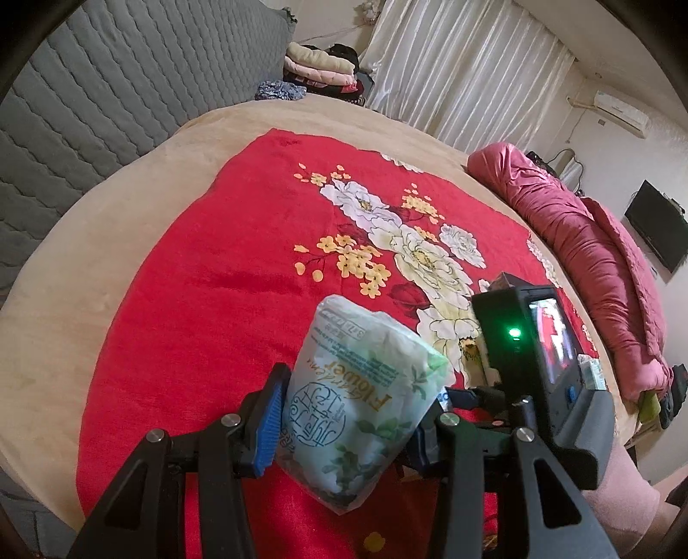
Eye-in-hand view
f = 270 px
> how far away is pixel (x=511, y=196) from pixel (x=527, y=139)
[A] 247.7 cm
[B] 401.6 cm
A
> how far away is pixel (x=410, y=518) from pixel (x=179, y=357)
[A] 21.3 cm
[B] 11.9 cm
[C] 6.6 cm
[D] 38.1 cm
A
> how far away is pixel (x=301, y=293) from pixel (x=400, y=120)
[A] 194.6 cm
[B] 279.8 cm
B
